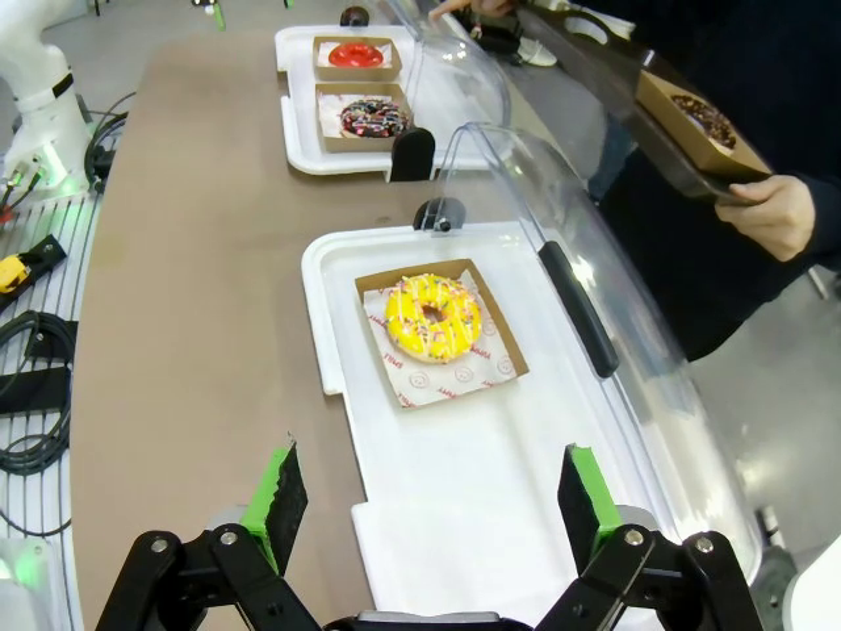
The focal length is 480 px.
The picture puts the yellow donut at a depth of 44 centimeters.
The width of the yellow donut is 9 centimeters.
